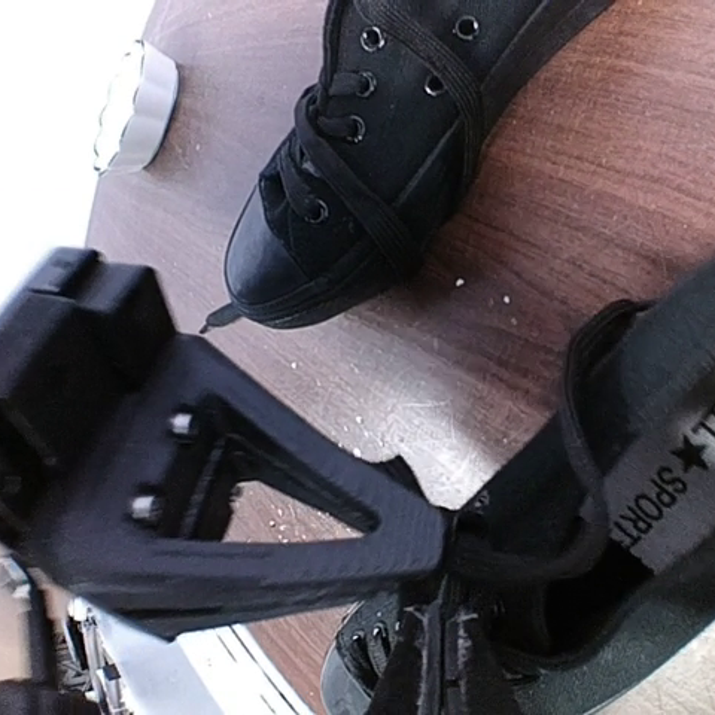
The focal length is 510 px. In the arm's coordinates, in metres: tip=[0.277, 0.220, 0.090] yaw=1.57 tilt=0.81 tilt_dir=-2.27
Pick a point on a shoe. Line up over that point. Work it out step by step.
Shoe: pixel (373, 170)
Going straight down, the gripper lands at: (593, 531)
Error right in the image ≈ -0.055 m
Error up in the image ≈ 0.122 m
Image right, in the arm's axes = (cos(yaw), sin(yaw)) = (cos(1.57), sin(1.57)) = (0.001, 1.000)
Image up, in the arm's axes = (-sin(yaw), cos(yaw)) = (-1.000, 0.001)
Move = error right × image right + error up × image up = -0.055 × (0.001, 1.000) + 0.122 × (-1.000, 0.001) = (-0.122, -0.055) m
Goal = tip + move = (0.277, 0.220) + (-0.122, -0.055) = (0.155, 0.165) m
Distance to move = √((-0.122)² + (-0.055)²) = 0.134 m
Already lined up (within 0.02 m)? 0.134 ≥ 0.02, so no
